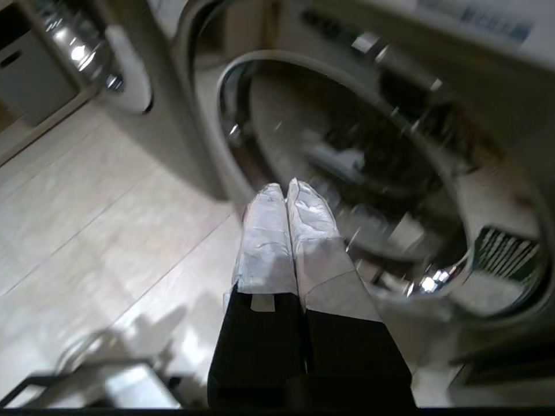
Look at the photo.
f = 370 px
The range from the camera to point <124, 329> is 103.1 centimeters.
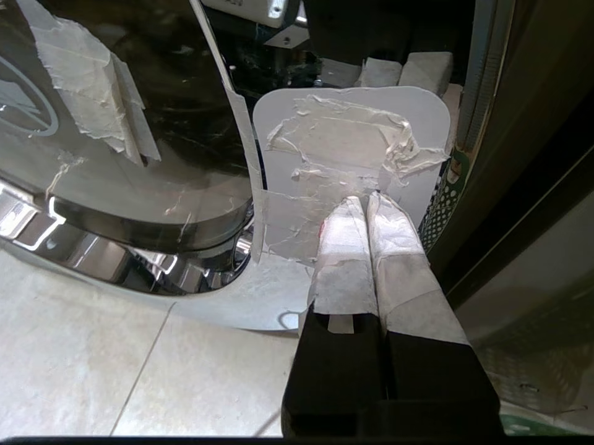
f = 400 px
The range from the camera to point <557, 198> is 25.9 centimeters.
